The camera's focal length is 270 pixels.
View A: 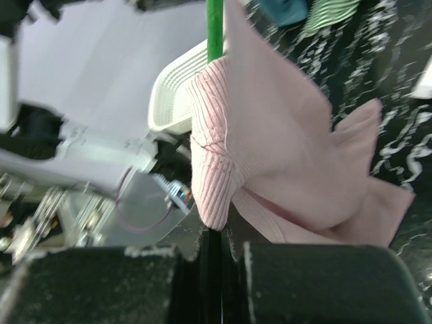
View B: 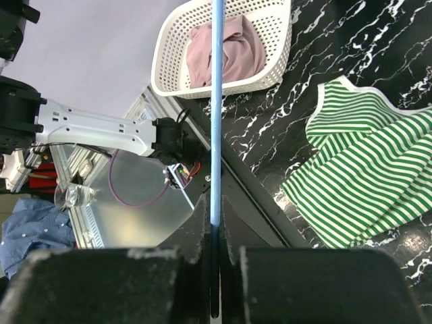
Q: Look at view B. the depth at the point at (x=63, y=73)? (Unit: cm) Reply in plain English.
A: The camera is 65.8 cm from the point at (x=63, y=73).
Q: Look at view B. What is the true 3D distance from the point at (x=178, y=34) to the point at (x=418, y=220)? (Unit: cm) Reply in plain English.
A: I get 67.0 cm.
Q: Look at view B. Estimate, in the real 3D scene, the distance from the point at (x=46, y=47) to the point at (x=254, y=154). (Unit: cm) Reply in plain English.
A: Straight line: 53.1 cm.
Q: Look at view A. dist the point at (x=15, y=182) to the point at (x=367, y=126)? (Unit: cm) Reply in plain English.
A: About 88.6 cm, straight-line.
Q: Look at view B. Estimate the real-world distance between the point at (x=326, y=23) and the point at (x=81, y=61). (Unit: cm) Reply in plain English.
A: It's about 57.9 cm.
